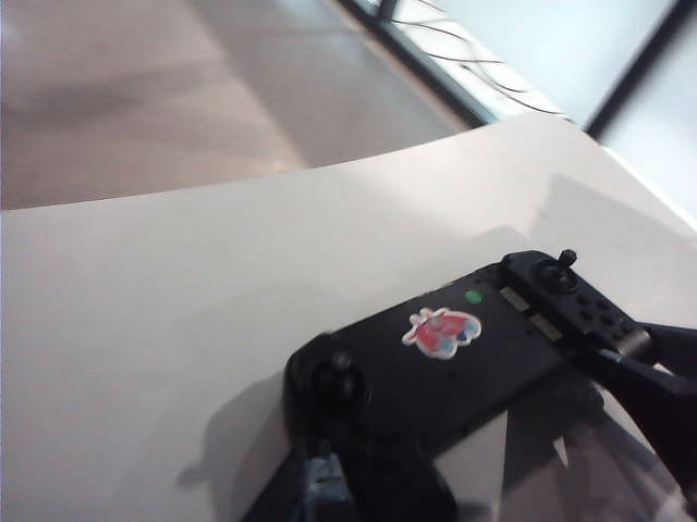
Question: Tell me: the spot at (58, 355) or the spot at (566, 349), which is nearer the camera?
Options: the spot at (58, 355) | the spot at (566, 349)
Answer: the spot at (58, 355)

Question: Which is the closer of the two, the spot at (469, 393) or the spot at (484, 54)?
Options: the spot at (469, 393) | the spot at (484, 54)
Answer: the spot at (469, 393)

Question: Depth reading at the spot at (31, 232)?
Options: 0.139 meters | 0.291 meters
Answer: 0.291 meters

